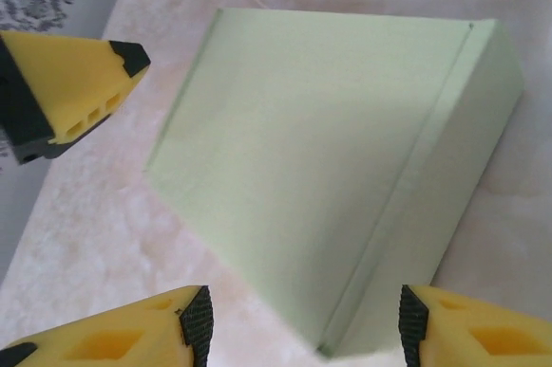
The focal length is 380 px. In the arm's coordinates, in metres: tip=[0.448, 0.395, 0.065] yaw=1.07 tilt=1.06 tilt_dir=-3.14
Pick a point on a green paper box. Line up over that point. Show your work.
Green paper box: pixel (323, 150)
Spot straight below the gripper: (339, 306)
Gap right in the picture: about -0.004 m
Gap up in the picture: about 0.048 m
Picture right, in the arm's axes = (cos(yaw), sin(yaw)) = (cos(1.07), sin(1.07)) = (0.480, 0.877)
Picture up, in the arm's axes = (-sin(yaw), cos(yaw)) = (-0.877, 0.480)
Move = gap right * picture right + gap up * picture up = -0.004 * (0.480, 0.877) + 0.048 * (-0.877, 0.480) = (-0.044, 0.020) m
New position = tip + move = (0.448, 0.395) + (-0.044, 0.020) = (0.404, 0.415) m
Distance to move = sqrt((-0.044)^2 + 0.020^2) = 0.048 m
Lined up to begin with (within 0.02 m)? 0.048 >= 0.02, so no
